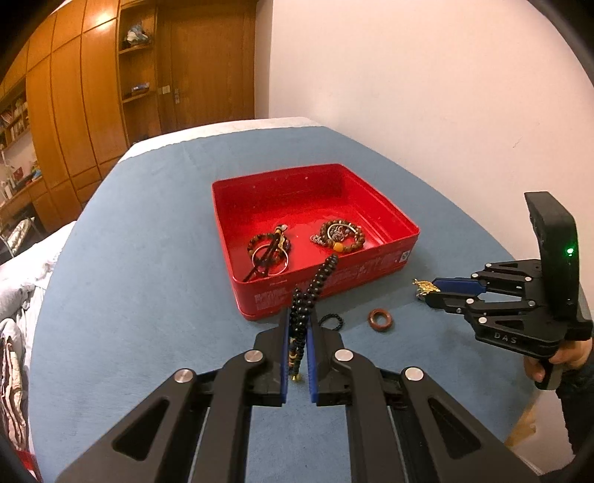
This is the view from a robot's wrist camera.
[request] Checking: how far is point 121,321 from my camera right now?
1) 7.4 cm 2) 38.5 cm 3) 22.2 cm 4) 12.8 cm
[reply] 3)
[request] In terms of distance from the camera, by what margin does point 232,76 exceed point 123,137?
1) 51.9 cm 2) 85.7 cm
[reply] 1)
[request] Give an estimate of the distance between point 480,250 and point 379,318.
1) 15.6 cm 2) 31.2 cm
[reply] 2)
[request] What's the distance from my viewpoint to point 380,232?
1) 74.3 cm 2) 36.0 cm 3) 316.0 cm 4) 153.2 cm
[reply] 2)
[request] Which would the camera see as farther away: point 379,318 or point 371,174?
1) point 379,318 2) point 371,174
[reply] 2)
[request] What's the camera's distance to point 480,250?
1) 16.5 cm 2) 78.2 cm 3) 35.9 cm
[reply] 3)
[request] Distance, point 380,232 to point 232,76?
1) 122.4 cm 2) 256.1 cm
[reply] 2)
